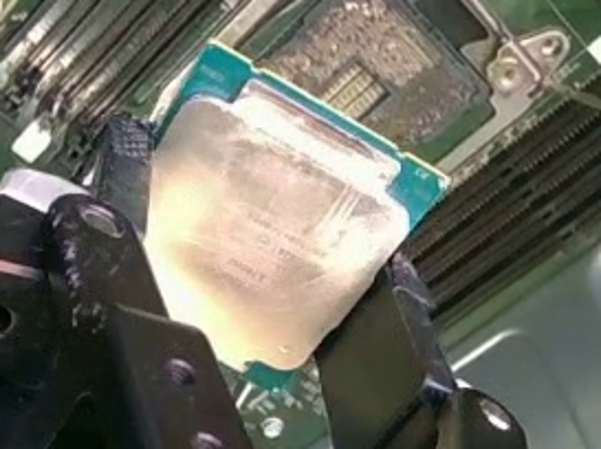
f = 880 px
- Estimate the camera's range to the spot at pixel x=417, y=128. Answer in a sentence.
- The depth is 247 mm.
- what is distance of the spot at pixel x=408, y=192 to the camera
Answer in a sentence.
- It's about 144 mm away.
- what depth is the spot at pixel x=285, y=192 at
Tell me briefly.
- 139 mm or so.
